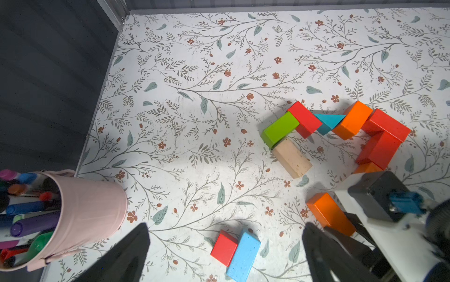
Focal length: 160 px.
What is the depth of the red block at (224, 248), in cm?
23.6
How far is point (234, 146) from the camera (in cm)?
30.1
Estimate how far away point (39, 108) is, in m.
0.28
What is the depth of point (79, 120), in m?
0.34
